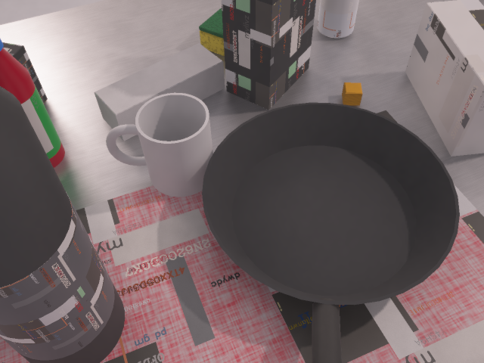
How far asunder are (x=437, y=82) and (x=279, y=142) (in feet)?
0.649

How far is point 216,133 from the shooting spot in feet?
1.820

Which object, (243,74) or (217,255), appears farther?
(243,74)

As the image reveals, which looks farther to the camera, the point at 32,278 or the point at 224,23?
the point at 224,23

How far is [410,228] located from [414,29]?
36.4 centimetres

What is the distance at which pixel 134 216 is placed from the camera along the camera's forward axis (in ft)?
1.570

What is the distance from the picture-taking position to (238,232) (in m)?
0.459

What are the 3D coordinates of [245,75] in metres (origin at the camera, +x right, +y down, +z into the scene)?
(0.004, -0.129, 0.561)

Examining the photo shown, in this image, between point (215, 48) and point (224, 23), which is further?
point (215, 48)

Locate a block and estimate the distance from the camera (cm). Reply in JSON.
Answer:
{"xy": [159, 79], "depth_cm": 55.3}

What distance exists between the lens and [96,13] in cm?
72.9

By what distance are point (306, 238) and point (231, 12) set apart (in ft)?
0.848

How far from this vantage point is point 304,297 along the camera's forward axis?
1.215 ft

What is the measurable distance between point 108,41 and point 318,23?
309 millimetres

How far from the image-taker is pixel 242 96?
23.23 inches

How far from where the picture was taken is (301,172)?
507 millimetres

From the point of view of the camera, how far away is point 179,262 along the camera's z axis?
0.443 metres

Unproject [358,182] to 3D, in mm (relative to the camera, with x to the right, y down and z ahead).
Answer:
(125, 1, 496)
